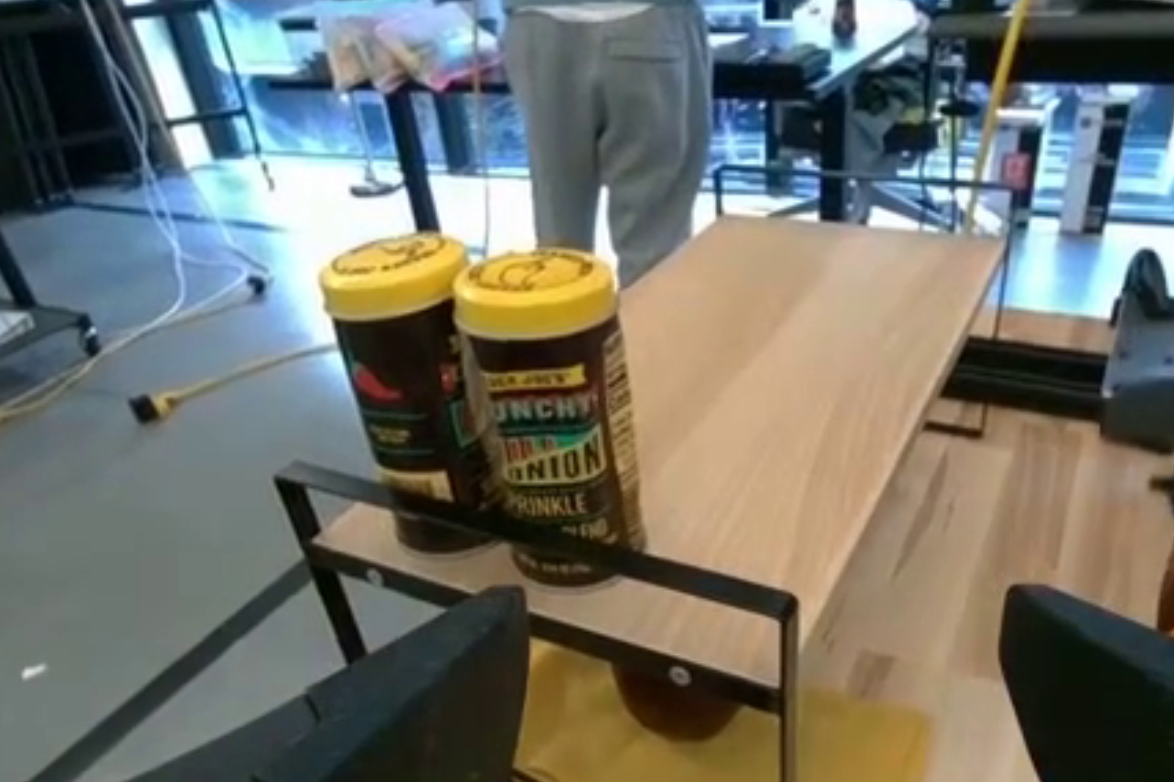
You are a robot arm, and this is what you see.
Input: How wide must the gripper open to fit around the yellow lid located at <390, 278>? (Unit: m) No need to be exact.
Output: about 0.04 m
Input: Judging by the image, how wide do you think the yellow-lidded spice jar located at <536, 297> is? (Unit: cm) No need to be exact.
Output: about 4 cm
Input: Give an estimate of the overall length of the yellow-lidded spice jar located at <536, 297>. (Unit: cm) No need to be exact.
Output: about 9 cm
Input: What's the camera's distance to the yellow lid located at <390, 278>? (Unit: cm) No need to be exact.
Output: about 27 cm
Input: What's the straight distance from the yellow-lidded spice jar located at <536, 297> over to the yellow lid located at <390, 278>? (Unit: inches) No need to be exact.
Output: about 2 in
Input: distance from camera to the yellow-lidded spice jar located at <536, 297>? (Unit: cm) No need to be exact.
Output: about 25 cm
